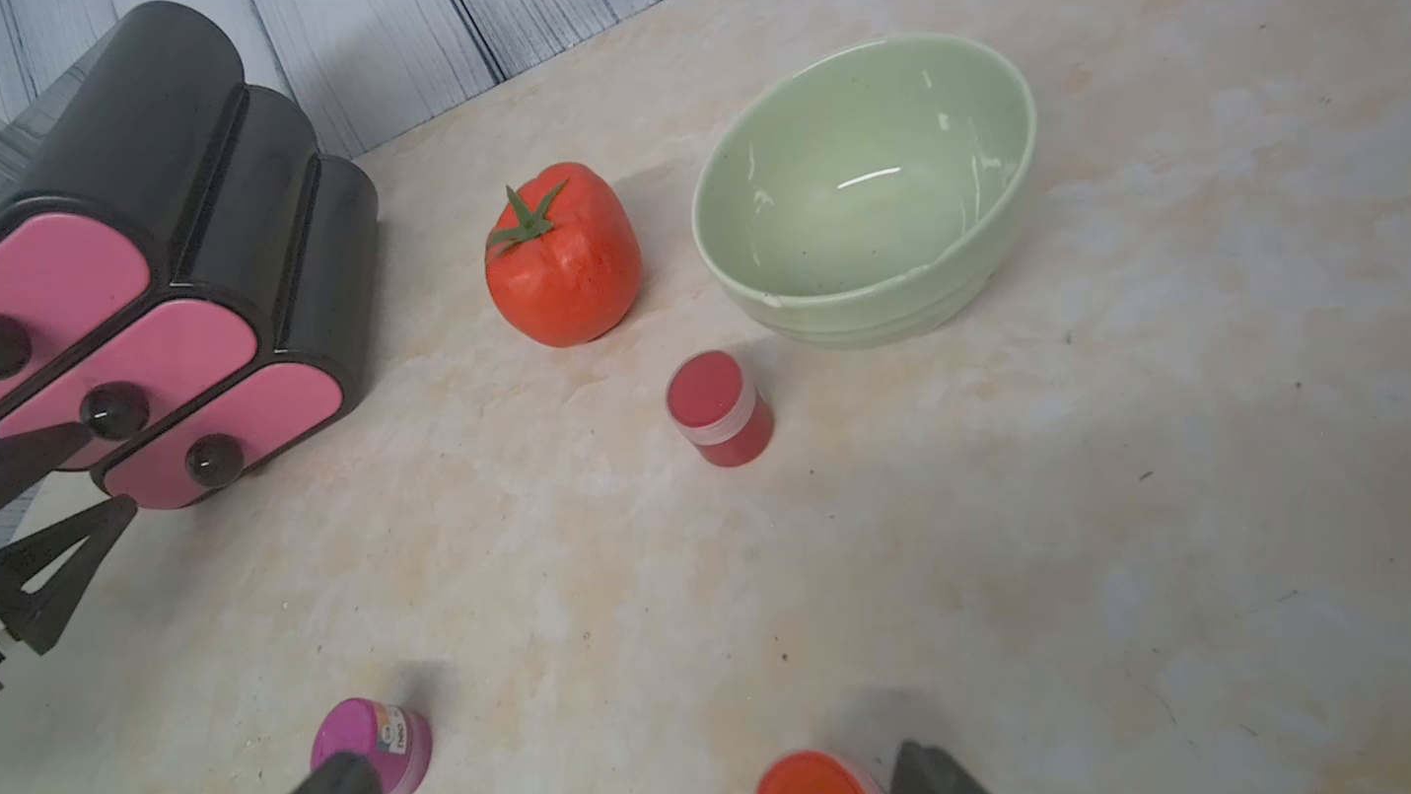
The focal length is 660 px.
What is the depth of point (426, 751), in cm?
26.7
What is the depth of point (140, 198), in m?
0.309
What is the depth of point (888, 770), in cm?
19.2
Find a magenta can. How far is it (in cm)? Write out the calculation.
Pixel: (371, 729)
Edges: (322, 722), (427, 768)
Size in the image = √((427 - 322)² + (768 - 722)²) = 115 px
Actual size ≈ 4.4 cm
Depth = focal length · actual size / size in the image = 660 · 4.4 / 115 = 25.3 cm
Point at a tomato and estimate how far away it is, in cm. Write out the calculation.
Pixel: (562, 244)
Edges: (523, 185), (599, 336)
Size in the image = √((599 - 523)² + (336 - 185)²) = 169 px
Actual size ≈ 7.6 cm
Depth = focal length · actual size / size in the image = 660 · 7.6 / 169 = 29.7 cm
